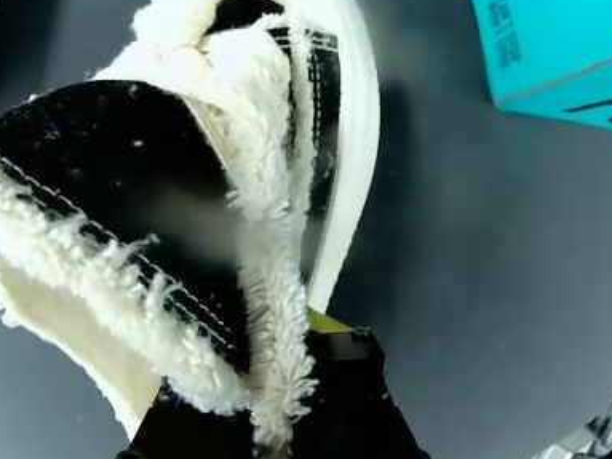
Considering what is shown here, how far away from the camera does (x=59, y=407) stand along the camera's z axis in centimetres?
18.9

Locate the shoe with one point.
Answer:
[243, 119]

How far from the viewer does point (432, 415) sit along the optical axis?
0.222 meters

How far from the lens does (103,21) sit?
159mm

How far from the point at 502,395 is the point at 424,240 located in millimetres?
174

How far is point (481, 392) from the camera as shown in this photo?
0.226 meters

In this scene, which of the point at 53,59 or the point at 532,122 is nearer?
the point at 53,59

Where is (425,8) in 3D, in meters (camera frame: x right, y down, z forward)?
(0.085, -0.143, 0.182)

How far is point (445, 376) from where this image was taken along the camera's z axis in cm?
21.8

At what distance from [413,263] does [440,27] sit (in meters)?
0.155

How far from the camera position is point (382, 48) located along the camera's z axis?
0.183m

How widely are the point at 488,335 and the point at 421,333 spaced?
0.061 m

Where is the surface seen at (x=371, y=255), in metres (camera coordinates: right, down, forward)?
(0.039, 0.016, 0.198)

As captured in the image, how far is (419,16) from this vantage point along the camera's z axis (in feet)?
0.599

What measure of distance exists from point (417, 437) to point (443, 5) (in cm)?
32.1

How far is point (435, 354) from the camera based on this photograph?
214mm
